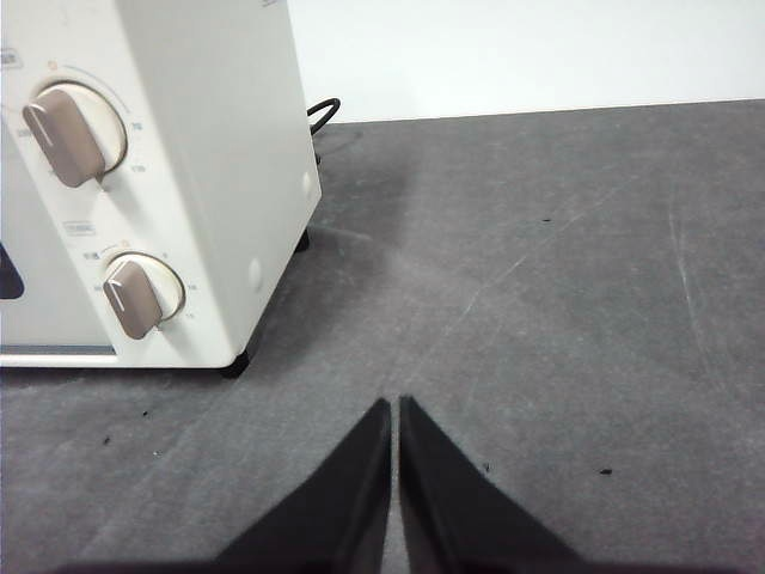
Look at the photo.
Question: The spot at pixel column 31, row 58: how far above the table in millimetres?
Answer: It's 181 mm up.

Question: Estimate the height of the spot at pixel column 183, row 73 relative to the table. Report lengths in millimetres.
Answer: Its height is 165 mm.

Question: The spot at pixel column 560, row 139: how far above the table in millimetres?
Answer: It's 0 mm up.

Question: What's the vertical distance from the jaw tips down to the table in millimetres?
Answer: The drop is 116 mm.

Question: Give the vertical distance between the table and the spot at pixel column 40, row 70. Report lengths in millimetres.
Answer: Its height is 176 mm.

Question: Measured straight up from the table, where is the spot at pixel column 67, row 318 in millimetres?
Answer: Its height is 58 mm.

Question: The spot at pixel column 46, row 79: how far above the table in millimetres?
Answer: Its height is 173 mm.

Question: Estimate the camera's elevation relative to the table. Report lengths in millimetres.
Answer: The camera is at 209 mm.

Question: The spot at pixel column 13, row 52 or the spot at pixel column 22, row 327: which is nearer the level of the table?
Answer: The spot at pixel column 22, row 327 is lower.

